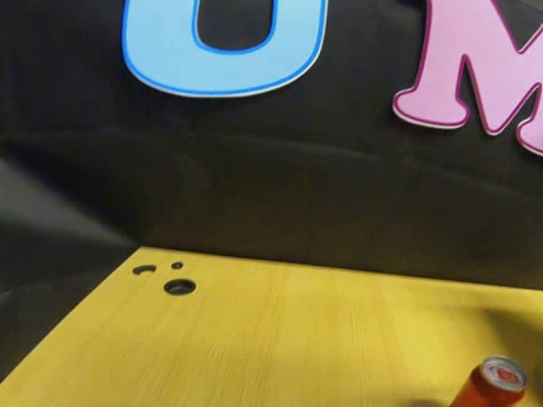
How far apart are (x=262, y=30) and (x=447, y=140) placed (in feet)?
1.041

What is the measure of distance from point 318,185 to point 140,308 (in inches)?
13.46

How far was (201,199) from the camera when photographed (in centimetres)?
56.6

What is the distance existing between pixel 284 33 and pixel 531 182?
46.1 centimetres

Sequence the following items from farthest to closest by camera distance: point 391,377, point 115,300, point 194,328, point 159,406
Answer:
point 115,300 > point 194,328 > point 391,377 > point 159,406

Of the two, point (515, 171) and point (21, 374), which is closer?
point (21, 374)

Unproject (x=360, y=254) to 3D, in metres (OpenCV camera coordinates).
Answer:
(0.152, 0.095, 0.583)

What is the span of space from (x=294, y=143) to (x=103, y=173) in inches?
12.46

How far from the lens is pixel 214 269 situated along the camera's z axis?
1.999 feet

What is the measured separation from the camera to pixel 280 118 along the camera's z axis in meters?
0.495

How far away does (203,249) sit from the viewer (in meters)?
0.623

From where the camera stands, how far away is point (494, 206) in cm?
50.8

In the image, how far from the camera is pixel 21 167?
1.730 ft

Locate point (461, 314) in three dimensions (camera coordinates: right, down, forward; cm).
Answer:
(32.2, 19.6, 50.1)

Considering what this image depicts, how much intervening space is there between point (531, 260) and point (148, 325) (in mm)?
685

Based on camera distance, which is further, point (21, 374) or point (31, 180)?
point (31, 180)

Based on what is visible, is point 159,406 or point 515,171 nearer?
point 159,406

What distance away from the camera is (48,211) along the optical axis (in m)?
0.555

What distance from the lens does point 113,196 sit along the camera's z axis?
57.2cm

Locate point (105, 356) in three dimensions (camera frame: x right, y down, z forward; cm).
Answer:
(-21.4, 20.8, 37.0)

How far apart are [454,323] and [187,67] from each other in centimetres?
59.5

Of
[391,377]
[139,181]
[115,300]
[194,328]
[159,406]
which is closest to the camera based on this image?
[159,406]

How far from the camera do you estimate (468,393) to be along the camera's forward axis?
246 millimetres
